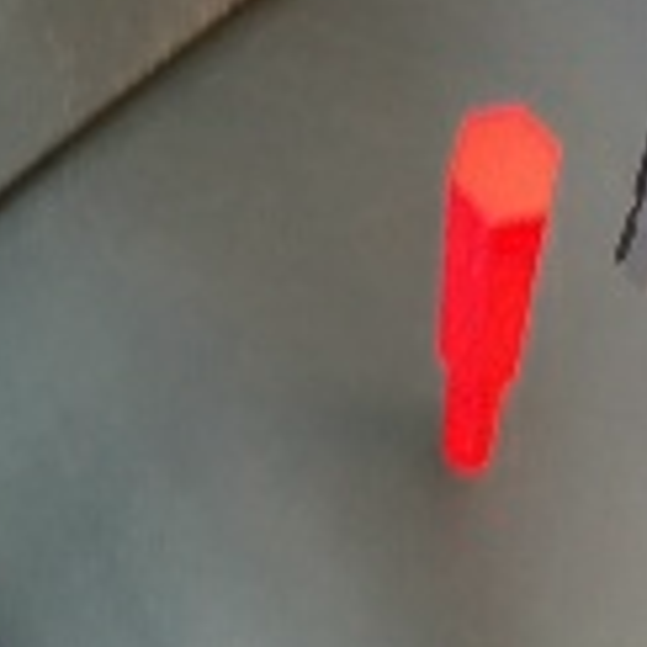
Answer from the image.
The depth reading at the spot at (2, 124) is 0.28 m.
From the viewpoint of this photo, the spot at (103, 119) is 0.30 m away.
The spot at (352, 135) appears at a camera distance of 0.29 m.
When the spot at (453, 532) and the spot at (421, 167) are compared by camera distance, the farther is the spot at (421, 167).
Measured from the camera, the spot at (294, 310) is 0.27 m away.
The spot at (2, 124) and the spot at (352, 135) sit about 0.11 m from each other.
